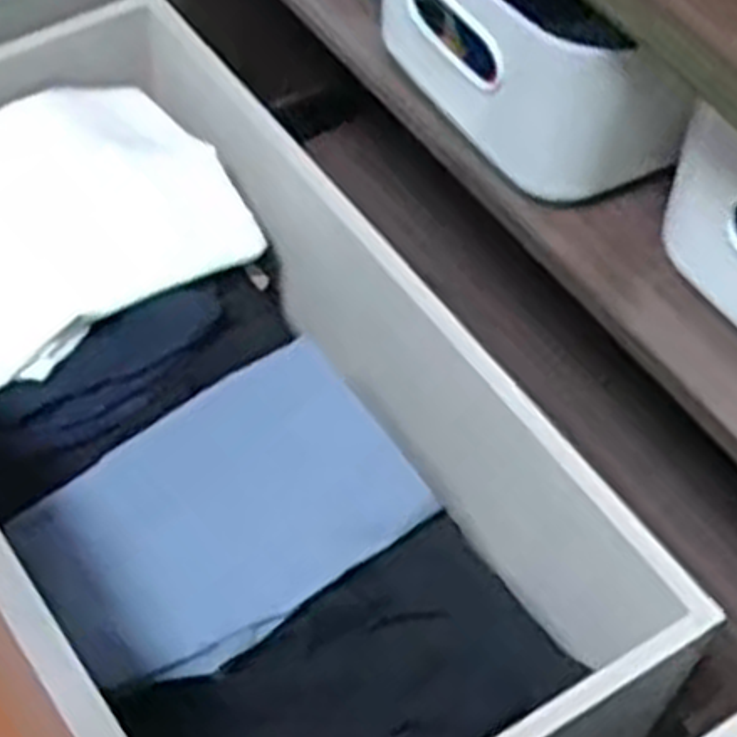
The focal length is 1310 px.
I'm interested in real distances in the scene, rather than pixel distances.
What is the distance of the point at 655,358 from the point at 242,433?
25.2cm

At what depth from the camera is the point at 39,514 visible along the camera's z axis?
0.782 m

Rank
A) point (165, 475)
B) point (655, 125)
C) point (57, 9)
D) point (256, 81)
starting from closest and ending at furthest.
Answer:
point (655, 125) < point (165, 475) < point (57, 9) < point (256, 81)

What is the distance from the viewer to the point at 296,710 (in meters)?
0.727

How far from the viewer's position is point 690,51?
0.573 m

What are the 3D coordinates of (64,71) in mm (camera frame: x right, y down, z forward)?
(-226, -220, 980)

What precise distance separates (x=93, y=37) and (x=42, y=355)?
0.911ft

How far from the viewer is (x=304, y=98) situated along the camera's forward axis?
1207 mm

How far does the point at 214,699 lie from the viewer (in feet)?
2.371

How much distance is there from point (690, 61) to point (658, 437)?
0.439 metres

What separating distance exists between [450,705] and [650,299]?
0.851 ft

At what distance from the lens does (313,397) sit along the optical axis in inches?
31.87

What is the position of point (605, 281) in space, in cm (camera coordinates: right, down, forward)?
(13.8, -5.0, 77.8)

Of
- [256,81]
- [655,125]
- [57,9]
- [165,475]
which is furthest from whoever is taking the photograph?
[256,81]

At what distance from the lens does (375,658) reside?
2.436 ft

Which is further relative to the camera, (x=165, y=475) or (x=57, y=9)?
(x=57, y=9)

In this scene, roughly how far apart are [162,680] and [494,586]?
19.9cm

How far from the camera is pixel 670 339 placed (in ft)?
2.508

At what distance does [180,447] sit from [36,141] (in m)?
0.250

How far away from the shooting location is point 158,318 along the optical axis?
87.3 centimetres

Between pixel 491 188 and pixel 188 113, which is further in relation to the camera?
pixel 188 113

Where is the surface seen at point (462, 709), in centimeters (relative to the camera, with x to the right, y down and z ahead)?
(5.3, 19.2, 72.7)

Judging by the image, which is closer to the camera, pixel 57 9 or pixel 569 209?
pixel 569 209
